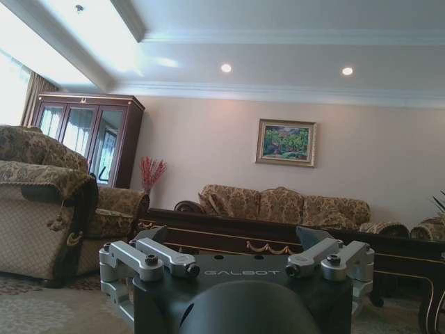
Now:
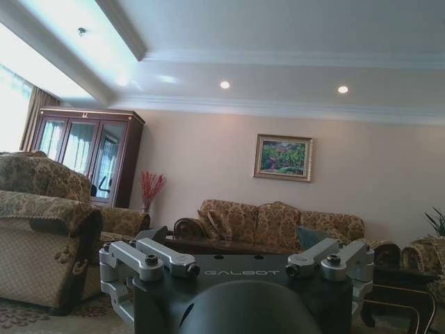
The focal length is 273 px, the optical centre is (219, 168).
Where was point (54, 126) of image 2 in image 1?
[53, 114]
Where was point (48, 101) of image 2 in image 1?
[46, 87]
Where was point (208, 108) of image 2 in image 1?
[210, 94]
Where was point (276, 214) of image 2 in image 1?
[279, 199]
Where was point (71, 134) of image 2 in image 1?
[70, 120]
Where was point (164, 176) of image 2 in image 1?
[164, 162]
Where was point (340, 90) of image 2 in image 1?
[344, 71]
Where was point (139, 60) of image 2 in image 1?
[138, 41]
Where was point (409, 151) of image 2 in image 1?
[416, 134]
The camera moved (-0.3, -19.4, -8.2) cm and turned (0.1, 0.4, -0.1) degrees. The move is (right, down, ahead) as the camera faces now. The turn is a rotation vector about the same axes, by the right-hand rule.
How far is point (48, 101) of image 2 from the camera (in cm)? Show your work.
Match in image 1: (46, 87)
Lens distortion: small
Without the rotation = (46, 87) rotated by (-0.1, -0.4, 0.1) degrees = (44, 87)
Parallax in y = 87 - 101 = -14 px
Pixels from centre = 87 - 168 = -81 px
Depth = (focal length * move down - pixels from centre * move ahead) / parallax = (273 * (-19.4) - (-81) * (-8.2)) / (-14) = (-5296.2 - 664.2) / (-14) = -5960.4 / (-14) = 425.7 cm
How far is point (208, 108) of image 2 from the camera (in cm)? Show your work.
Match in image 1: (210, 94)
Lens distortion: small
Without the rotation = (210, 94) rotated by (-0.1, -0.4, 0.1) degrees = (208, 94)
Parallax in y = 94 - 108 = -14 px
Pixels from centre = 94 - 168 = -74 px
Depth = (focal length * move down - pixels from centre * move ahead) / parallax = (273 * (-19.4) - (-74) * (-8.2)) / (-14) = (-5296.2 - 606.8) / (-14) = -5903 / (-14) = 421.6 cm
